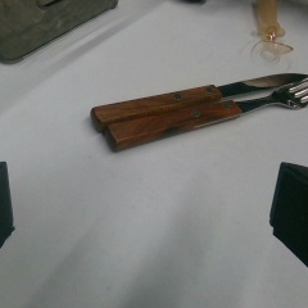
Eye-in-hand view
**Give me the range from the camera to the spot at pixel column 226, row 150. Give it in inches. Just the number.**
7.5

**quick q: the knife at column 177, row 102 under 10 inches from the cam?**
yes

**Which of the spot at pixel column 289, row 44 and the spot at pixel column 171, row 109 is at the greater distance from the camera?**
spot at pixel column 289, row 44

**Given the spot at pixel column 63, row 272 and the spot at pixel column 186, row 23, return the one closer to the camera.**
spot at pixel column 63, row 272

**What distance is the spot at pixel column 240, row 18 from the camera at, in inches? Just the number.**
12.7

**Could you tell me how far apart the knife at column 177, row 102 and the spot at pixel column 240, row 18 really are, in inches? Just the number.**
7.5

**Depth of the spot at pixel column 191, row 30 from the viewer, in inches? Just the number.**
11.2

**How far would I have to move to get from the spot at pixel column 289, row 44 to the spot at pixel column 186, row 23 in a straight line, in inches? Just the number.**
4.2

